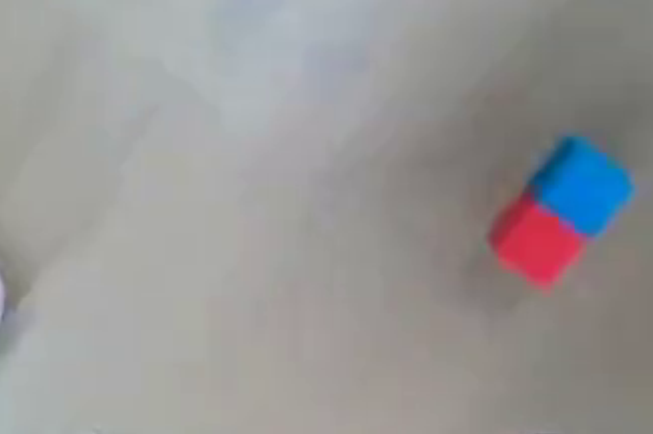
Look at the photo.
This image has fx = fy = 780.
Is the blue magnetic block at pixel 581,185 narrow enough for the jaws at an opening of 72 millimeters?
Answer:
Yes.
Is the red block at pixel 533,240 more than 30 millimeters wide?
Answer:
Yes.
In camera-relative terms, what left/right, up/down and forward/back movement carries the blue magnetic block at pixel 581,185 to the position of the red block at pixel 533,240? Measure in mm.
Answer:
Left: 22 millimeters, down: 28 millimeters, forward: 11 millimeters.
